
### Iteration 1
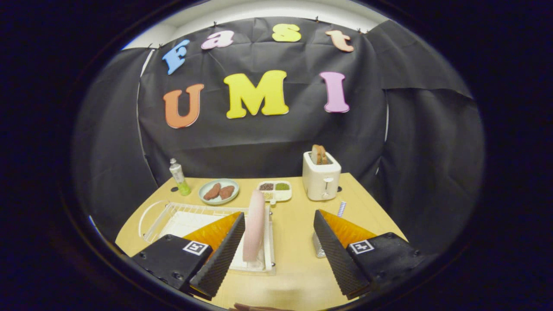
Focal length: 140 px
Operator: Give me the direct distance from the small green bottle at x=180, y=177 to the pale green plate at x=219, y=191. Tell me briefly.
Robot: Just about 21.5 cm.

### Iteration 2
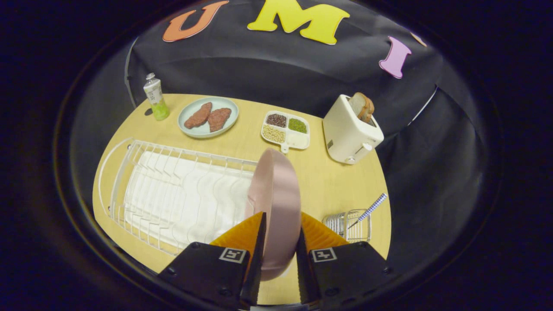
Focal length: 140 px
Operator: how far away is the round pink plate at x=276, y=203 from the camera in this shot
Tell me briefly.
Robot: Around 10.0 cm.

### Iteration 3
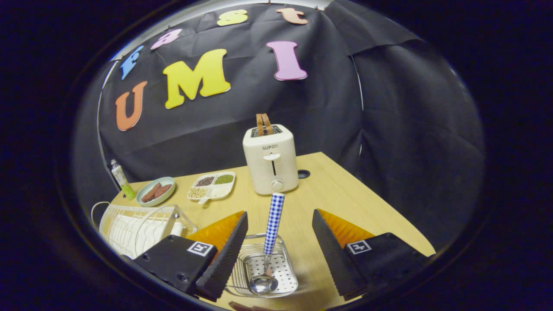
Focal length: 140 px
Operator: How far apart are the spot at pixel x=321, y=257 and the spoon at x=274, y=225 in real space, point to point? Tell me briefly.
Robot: Around 16.3 cm.
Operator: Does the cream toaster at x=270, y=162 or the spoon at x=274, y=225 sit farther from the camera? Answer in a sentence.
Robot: The cream toaster sits farther back.
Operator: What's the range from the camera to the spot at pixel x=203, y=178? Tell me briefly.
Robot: Roughly 47.6 cm.
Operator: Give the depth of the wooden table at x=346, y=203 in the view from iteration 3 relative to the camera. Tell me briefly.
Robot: Approximately 30.6 cm.
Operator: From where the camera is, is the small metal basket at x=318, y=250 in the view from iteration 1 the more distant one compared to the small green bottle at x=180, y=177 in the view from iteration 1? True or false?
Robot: false
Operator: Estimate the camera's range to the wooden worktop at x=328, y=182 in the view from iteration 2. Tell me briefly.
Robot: Depth: 42.1 cm.
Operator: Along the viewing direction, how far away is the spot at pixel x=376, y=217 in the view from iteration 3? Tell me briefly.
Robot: About 23.4 cm.
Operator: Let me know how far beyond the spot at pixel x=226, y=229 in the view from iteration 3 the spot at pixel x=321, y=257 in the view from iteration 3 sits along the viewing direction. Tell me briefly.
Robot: Looks like 7.9 cm.
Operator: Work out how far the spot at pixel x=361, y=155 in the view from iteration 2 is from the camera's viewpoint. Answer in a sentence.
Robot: The camera is 39.2 cm from the spot at pixel x=361, y=155 in the view from iteration 2.
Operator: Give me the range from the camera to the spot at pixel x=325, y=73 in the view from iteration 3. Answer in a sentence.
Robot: It's roughly 56.9 cm from the lens.
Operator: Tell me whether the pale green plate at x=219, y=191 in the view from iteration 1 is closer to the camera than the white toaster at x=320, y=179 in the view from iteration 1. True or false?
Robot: false
